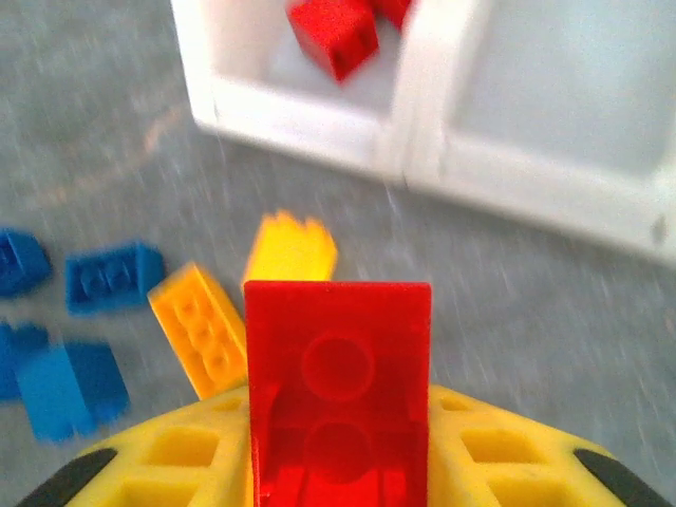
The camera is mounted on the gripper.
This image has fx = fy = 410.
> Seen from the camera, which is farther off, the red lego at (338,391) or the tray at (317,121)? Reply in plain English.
Probably the tray.
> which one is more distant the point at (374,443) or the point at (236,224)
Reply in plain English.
It's the point at (236,224).
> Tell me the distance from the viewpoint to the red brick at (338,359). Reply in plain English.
Roughly 2.7 in.
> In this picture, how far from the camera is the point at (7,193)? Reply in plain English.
11.0 in or so.
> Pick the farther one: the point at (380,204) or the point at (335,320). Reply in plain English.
Probably the point at (380,204).
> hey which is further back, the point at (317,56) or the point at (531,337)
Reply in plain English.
The point at (317,56), by depth.
